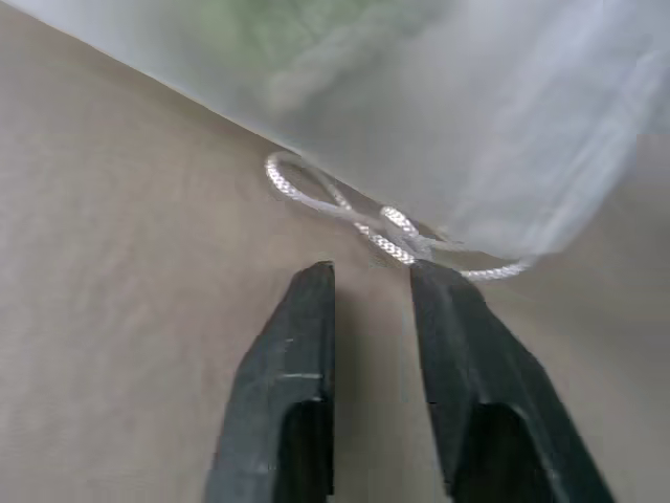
Comparing how far the surface at x=215, y=149 and the surface at x=35, y=412 are from the camera, the farther is the surface at x=215, y=149.
Measured point to point, the surface at x=109, y=158 and the surface at x=497, y=270 are 4 inches apart.
The surface at x=109, y=158 lies at roughly 4 inches from the camera.
